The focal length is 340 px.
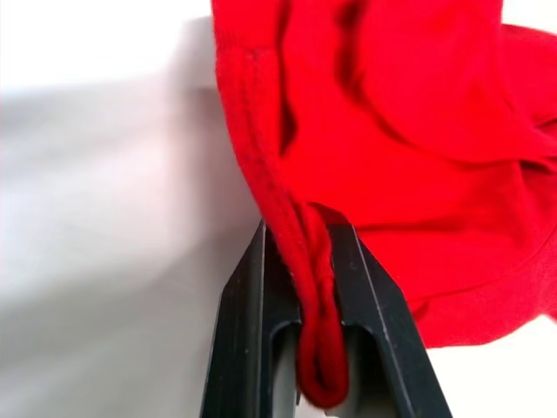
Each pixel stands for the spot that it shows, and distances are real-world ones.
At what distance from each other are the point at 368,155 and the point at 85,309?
3.54 inches

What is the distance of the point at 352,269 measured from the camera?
0.063 metres

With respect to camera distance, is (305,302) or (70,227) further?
(70,227)

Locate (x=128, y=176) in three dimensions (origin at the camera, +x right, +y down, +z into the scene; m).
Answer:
(-0.040, -0.008, 0.090)

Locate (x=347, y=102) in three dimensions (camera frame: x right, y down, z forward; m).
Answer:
(0.022, -0.033, 0.106)

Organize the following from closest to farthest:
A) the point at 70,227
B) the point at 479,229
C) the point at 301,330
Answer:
1. the point at 301,330
2. the point at 70,227
3. the point at 479,229

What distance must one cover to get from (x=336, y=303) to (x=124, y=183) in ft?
0.208

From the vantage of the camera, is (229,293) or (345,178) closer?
(229,293)

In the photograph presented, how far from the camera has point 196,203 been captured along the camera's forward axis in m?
0.092

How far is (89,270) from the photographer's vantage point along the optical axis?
0.082 metres

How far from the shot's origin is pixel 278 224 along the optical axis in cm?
6.8

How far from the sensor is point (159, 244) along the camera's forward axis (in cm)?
8.9

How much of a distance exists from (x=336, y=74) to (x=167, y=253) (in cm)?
7.2

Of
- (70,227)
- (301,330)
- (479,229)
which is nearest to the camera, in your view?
(301,330)

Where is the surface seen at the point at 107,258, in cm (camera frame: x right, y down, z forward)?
(-4.3, 1.3, 8.4)

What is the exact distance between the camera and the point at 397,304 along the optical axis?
0.060 metres

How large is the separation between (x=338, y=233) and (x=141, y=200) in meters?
0.053

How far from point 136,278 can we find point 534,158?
0.162 metres

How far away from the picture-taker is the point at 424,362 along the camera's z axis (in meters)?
0.054

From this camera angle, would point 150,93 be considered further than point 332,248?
Yes

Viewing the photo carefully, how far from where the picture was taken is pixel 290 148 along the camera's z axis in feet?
0.300

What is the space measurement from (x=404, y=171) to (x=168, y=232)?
0.078 meters

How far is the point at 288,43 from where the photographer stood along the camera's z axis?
0.300 ft
